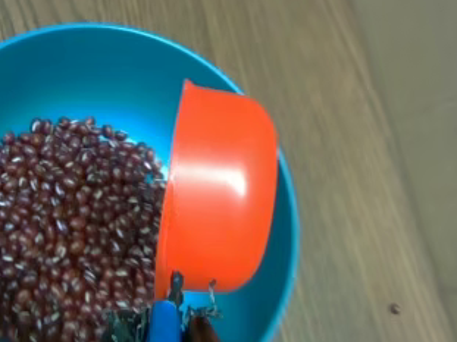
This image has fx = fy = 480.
- Can u tell how long the orange scoop is
Use a full sentence.
- The length of the orange scoop is about 5.5 centimetres.
- gripper aperture needed for the orange scoop? Use a full sentence.
- The real width of the orange scoop is roughly 2.8 centimetres.
- closer one? the bowl / the orange scoop
Use a full sentence.
- Checking the bowl against the orange scoop, the one with less depth is the orange scoop.
